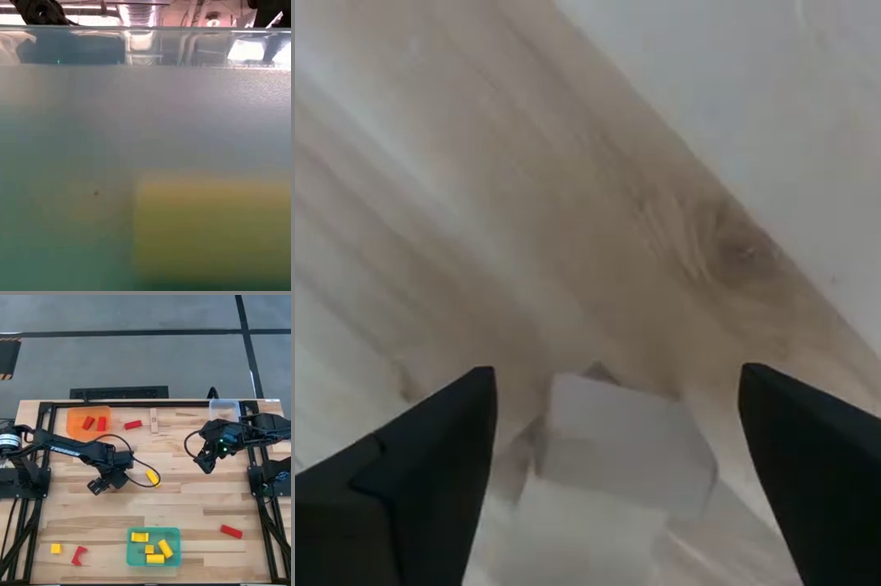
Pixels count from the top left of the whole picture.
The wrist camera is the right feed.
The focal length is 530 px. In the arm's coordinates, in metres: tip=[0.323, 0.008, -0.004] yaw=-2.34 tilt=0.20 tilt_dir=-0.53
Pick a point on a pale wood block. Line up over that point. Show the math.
Pale wood block: at (623, 460)
Where the gripper would land: (616, 384)
Offset right in the picture: about 0.002 m
Offset up in the picture: about -0.015 m
Picture right, in the arm's axes = (cos(yaw), sin(yaw)) = (cos(-2.34), sin(-2.34)) = (-0.696, -0.718)
Picture up, in the arm's axes = (-sin(yaw), cos(yaw)) = (0.718, -0.696)
Move = offset right * picture right + offset up * picture up = 0.002 * (-0.696, -0.718) + (-0.015) * (0.718, -0.696) = (-0.012, 0.009) m
Goal = tip + move = (0.323, 0.008) + (-0.012, 0.009) = (0.311, 0.017) m
Length of the move = sqrt((-0.012)^2 + 0.009^2) = 0.015 m
Lined up already (within 0.02 m)? 0.015 < 0.02, so yes
